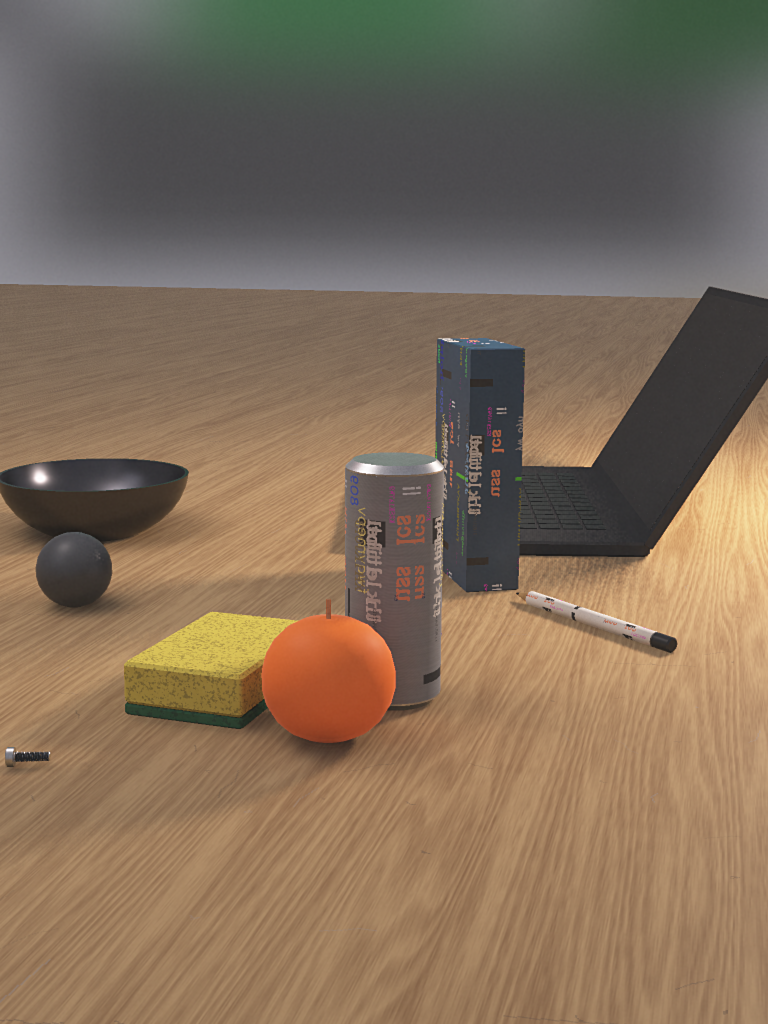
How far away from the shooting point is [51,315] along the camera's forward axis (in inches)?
153.26

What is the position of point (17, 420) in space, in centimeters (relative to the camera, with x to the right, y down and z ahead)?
(-48.4, -12.1, 183.2)

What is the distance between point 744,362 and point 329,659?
58.3 cm

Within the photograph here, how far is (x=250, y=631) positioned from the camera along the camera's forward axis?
2.597ft

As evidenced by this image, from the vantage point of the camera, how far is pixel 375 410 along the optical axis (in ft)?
6.433

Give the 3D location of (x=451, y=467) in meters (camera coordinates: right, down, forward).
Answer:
(0.049, -0.033, 1.016)

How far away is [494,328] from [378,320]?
1.307 feet

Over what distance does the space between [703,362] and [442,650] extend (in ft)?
1.689

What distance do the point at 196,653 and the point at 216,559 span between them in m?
0.337

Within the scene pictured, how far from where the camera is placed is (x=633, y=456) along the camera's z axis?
129.6 centimetres

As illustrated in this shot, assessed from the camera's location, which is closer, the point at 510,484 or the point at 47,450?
the point at 510,484

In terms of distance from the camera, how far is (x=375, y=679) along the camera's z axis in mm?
681

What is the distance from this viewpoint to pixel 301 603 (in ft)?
3.151

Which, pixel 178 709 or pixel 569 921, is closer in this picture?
pixel 569 921

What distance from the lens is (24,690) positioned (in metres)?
0.777

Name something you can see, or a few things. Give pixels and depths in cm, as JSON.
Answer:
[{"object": "bowl", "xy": [93, 507], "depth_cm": 109.3}, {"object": "ball", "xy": [74, 569], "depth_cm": 91.9}]

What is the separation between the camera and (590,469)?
1.429m

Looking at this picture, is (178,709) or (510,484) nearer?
(178,709)
